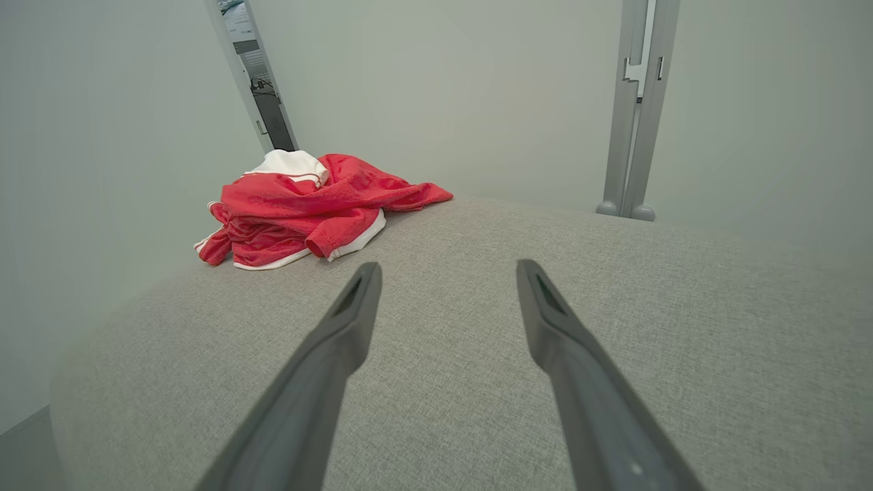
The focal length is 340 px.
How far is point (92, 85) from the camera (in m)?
0.60
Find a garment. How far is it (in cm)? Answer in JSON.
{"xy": [304, 205], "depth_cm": 37.2}
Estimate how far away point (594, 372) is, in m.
0.07
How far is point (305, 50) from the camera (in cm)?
91.9
